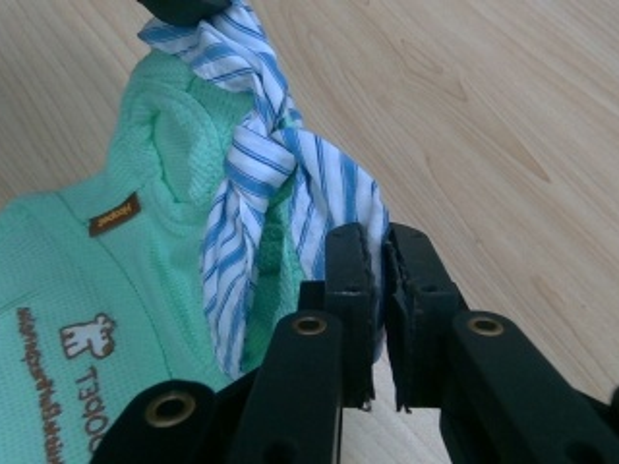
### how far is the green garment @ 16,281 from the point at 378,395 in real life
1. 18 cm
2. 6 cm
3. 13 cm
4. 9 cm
1.

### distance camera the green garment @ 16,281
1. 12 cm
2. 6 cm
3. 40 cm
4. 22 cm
4.

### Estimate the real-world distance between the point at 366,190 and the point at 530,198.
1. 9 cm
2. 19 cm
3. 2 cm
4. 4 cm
2.

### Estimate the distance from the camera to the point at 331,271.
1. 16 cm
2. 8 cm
2.

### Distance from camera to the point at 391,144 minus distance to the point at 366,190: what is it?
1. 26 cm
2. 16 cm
2.

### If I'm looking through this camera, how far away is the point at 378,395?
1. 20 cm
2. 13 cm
1.

